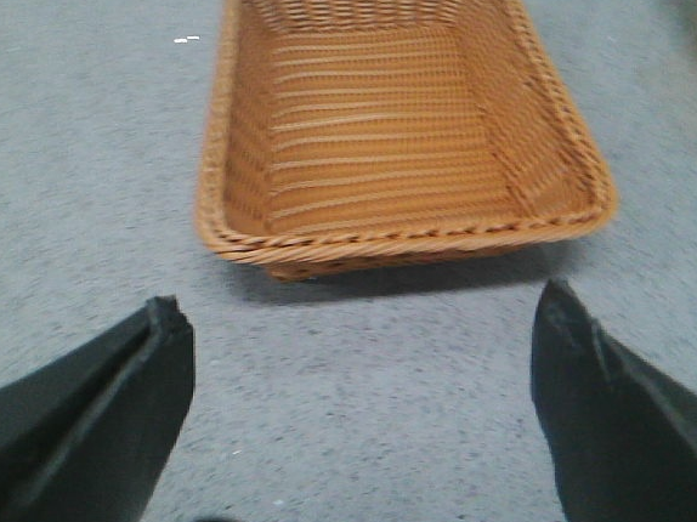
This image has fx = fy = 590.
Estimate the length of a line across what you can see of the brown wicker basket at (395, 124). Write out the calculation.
True size ~ 24.0 cm
Edges: (208, 128), (562, 84)
Size in the image = sqrt((562 - 208)**2 + (128 - 84)**2) = 357 px
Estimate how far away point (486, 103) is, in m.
0.472
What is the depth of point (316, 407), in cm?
32.3
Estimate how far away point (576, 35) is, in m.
0.580
